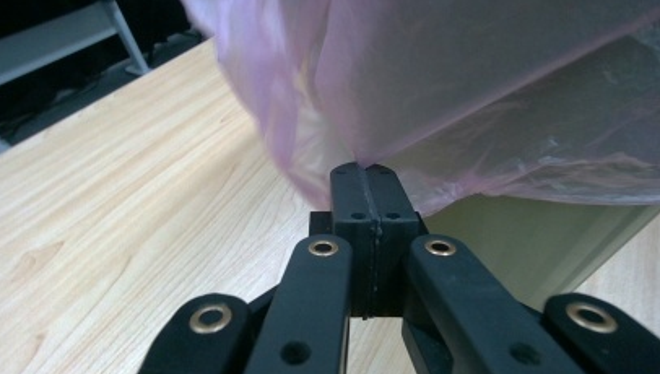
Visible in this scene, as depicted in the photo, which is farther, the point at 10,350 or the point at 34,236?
the point at 34,236

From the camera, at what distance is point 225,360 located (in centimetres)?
5.0

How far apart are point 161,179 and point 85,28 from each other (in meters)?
1.891

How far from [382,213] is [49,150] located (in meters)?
0.411

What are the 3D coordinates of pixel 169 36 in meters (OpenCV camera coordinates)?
(-0.981, -0.922, 2.159)

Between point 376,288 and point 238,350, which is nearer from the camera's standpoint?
point 238,350

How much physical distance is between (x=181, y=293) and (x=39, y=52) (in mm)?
1935

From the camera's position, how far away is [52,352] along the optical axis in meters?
0.206

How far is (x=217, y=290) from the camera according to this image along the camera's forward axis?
0.224 meters

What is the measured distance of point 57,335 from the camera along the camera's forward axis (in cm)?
21.4

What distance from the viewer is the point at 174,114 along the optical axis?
0.387 metres

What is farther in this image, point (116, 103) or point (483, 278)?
point (116, 103)

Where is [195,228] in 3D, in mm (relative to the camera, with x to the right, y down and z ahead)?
(-101, 31, 265)

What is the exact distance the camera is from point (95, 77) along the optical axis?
6.416 feet

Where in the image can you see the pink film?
[475,91]

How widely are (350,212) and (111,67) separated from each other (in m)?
2.390

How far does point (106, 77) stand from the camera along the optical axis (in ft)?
6.465

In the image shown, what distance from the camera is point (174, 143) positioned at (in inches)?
13.65
